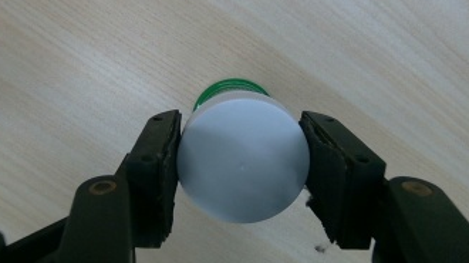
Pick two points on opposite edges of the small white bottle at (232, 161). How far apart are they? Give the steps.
Actual size ≈ 3.5 cm
Edge pixels: (193, 201), (285, 109)
Apparent size = √((285 − 193)² + (201 − 109)²) = 130 px
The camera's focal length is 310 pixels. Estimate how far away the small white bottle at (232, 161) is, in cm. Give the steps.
Distance = focal length × actual size ÷ apparent size = 310 × 3.5 ÷ 130 = 8.3 cm
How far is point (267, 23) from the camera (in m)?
0.14
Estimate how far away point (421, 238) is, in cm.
5.2
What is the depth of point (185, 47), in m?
0.14
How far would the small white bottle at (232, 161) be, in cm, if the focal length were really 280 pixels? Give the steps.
Distance = focal length × actual size ÷ apparent size = 280 × 3.5 ÷ 130 = 7.5 cm
